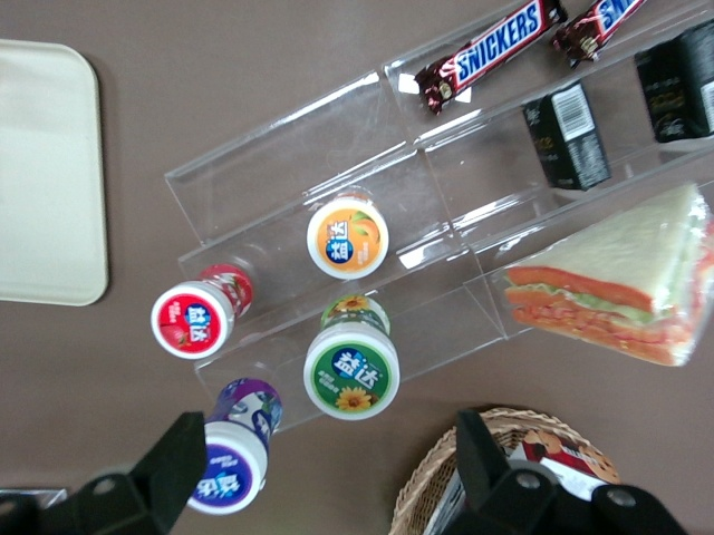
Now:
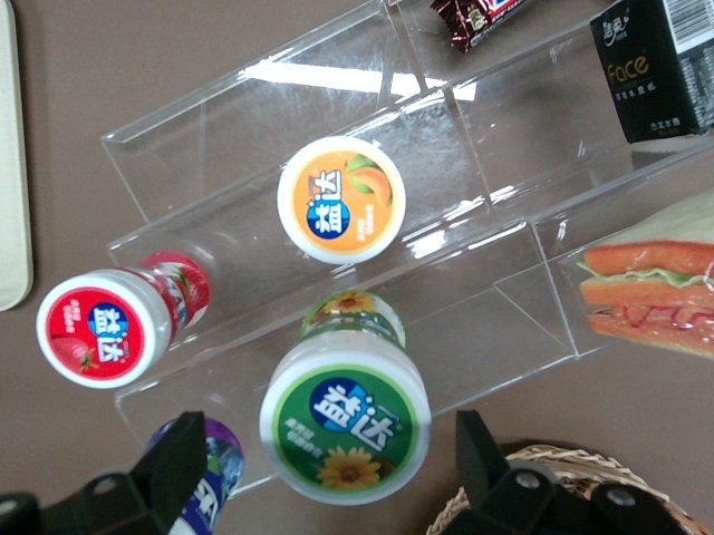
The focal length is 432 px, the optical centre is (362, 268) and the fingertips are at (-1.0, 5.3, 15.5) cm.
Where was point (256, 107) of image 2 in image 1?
[280, 152]
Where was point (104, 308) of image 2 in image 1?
[195, 307]
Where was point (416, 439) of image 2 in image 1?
[390, 383]
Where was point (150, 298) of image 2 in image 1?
[222, 300]
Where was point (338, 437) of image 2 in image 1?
[347, 381]
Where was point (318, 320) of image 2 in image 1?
[333, 315]
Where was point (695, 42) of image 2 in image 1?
[578, 133]
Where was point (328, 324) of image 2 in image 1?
[340, 318]
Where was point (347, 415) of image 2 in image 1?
[352, 369]
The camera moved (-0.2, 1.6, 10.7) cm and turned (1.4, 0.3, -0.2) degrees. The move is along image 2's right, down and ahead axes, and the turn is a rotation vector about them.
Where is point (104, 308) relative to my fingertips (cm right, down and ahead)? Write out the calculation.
In image 1: (195, 307)
Lens distortion: small
With the camera's turn undone = (195, 307) rotated by (-1.4, -0.3, 0.2) degrees = (192, 317)
Disparity in x = 192 - 104 = 88 px
Pixels from centre = 192 - 362 = -170 px
Depth = (focal length * move right - pixels from centre * move ahead) / disparity = (432 * (-0.2) - (-170) * 10.7) / 88 = (-86.4 - (-1819)) / 88 = 1732.6 / 88 = 19.7 cm
Right of the camera ~ -11.9 cm
Down from the camera ~ 1.9 cm
From the fingertips = (right, down, depth) - fingertips = (-11.9, 1.9, 19.7) - (-1.0, 5.3, 15.5) = (-10.9, -3.4, 4.2) cm
Would closing now pinch that exact spot? no
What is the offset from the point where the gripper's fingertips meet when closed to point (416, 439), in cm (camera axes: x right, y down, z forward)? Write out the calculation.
In image 1: (390, 383)
Lens distortion: small
With the camera's turn undone = (390, 383) rotated by (-1.4, -0.3, 0.2) degrees = (387, 394)
Disparity in y = 394 - 439 = -45 px
Pixels from centre = 394 - 268 = 126 px
Depth = (focal length * move down - pixels from centre * move ahead) / disparity = (432 * 1.6 - 126 * 10.7) / (-45) = (691.2 - 1348.2) / (-45) = -657 / (-45) = 14.6 cm
Right of the camera = (x - centre x) * depth / focal length = (416 - 362) * 14.6 / 432 = 1.8 cm
Down from the camera = (y - centre y) * depth / focal length = (439 - 268) * 14.6 / 432 = 5.8 cm
From the fingertips = (right, down, depth) - fingertips = (1.8, 5.8, 14.6) - (-1.0, 5.3, 15.5) = (2.8, 0.5, -0.9) cm
Would closing now pinch that exact spot? maybe
